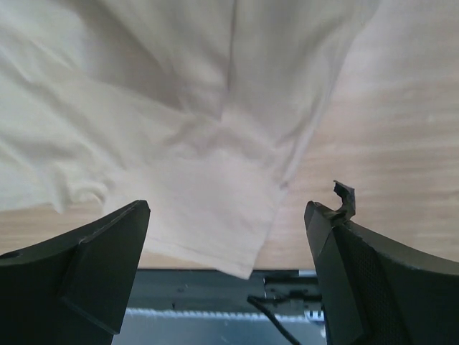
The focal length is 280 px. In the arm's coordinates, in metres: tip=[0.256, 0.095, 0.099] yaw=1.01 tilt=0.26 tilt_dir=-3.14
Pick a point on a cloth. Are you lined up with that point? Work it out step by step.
Cloth: at (183, 106)
Spot straight below the gripper: (243, 126)
Offset right in the picture: about -0.046 m
Offset up in the picture: about 0.015 m
Picture right, in the arm's axes = (cos(yaw), sin(yaw)) = (cos(1.01), sin(1.01)) = (0.532, 0.847)
Picture up, in the arm's axes = (-sin(yaw), cos(yaw)) = (-0.847, 0.532)
Move = offset right * picture right + offset up * picture up = -0.046 * (0.532, 0.847) + 0.015 * (-0.847, 0.532) = (-0.037, -0.031) m
Goal = tip + move = (0.256, 0.095) + (-0.037, -0.031) = (0.219, 0.064) m
Length of the move = sqrt((-0.037)^2 + (-0.031)^2) = 0.048 m
Lined up (within 0.02 m)? 0.048 >= 0.02, so no
